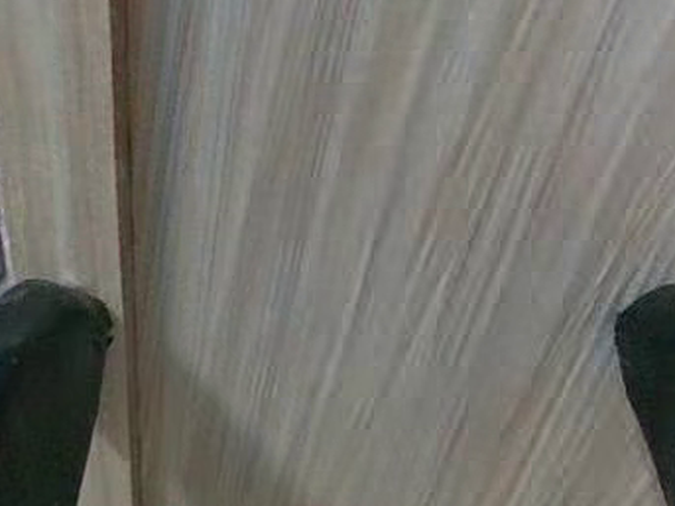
Checking: how far is pixel (593, 44) from my camera right now in cm? A rough figure will do.
8 centimetres
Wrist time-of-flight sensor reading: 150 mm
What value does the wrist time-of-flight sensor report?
150 mm
I want to know how far pixel (420, 365) is from the camera. Answer in cm. A rough figure will do.
11 centimetres
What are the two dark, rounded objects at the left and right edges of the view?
They appear to be the fingers of the gripper.
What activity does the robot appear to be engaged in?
Approaching a wood-grained surface
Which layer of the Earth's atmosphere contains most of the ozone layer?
The stratosphere contains most of the ozone layer.
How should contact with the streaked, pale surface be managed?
Touch it gently to avoid scratches
what depth is pixel (408, 239) at
Answer in cm. A rough figure will do.
10 centimetres
